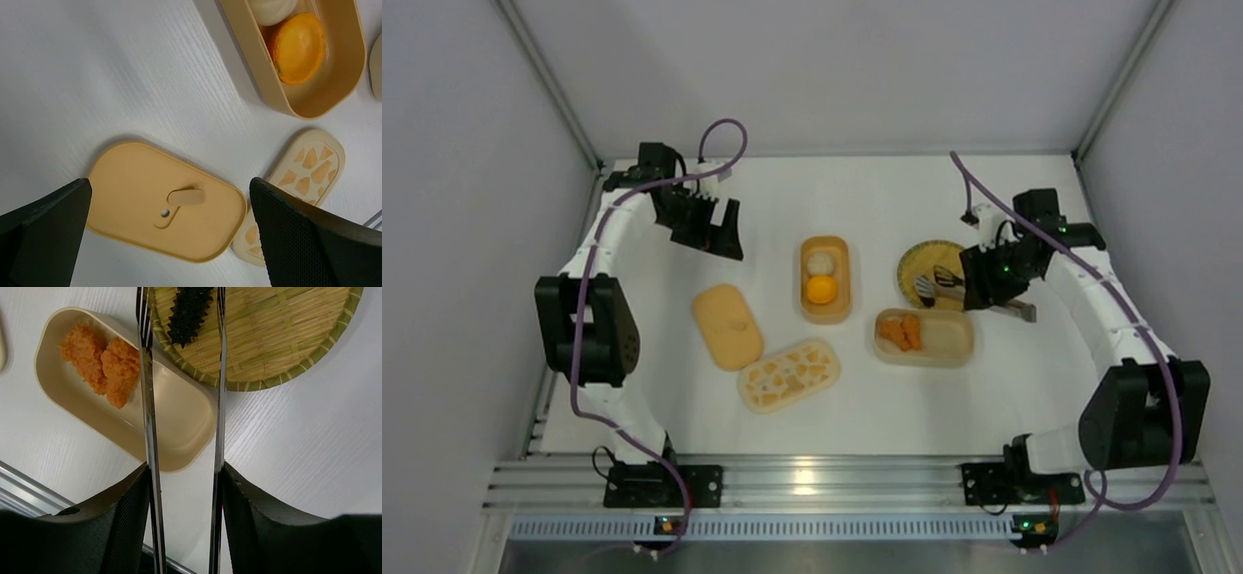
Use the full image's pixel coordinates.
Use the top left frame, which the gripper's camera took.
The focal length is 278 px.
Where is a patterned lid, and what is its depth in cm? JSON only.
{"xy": [307, 174], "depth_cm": 33.9}
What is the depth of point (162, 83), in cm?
25.4
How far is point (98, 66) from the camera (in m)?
0.232
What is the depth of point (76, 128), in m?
0.241
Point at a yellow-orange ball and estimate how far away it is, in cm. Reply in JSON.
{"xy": [297, 46], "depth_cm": 25.9}
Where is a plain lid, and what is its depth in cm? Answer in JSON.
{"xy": [128, 192], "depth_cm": 27.0}
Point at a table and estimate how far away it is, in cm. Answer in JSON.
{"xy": [42, 64], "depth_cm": 21.8}
